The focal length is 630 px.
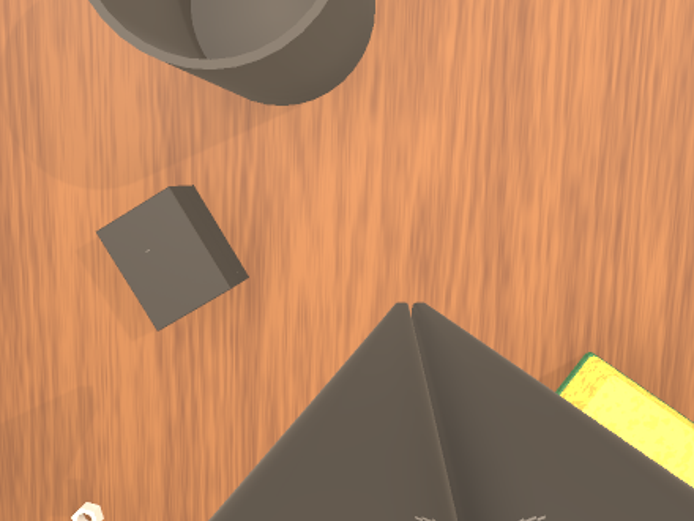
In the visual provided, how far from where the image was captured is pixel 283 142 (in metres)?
0.304

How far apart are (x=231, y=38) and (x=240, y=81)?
86mm

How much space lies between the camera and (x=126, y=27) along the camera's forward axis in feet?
0.661

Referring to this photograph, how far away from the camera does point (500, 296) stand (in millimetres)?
303

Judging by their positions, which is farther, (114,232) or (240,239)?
(240,239)

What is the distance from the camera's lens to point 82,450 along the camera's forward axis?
0.338 metres

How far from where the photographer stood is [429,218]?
301 millimetres

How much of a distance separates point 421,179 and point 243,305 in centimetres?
10.8

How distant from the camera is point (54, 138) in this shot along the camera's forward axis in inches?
12.43

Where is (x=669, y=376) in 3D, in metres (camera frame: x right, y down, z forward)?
(0.156, 0.056, 0.299)

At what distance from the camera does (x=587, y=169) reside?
0.291 meters

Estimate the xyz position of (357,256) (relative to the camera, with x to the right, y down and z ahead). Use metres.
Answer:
(0.005, -0.002, 0.308)

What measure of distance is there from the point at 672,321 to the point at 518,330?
0.073 meters

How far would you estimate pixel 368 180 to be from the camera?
0.302m

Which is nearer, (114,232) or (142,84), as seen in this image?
(114,232)

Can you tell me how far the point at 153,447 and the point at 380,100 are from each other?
0.212 meters
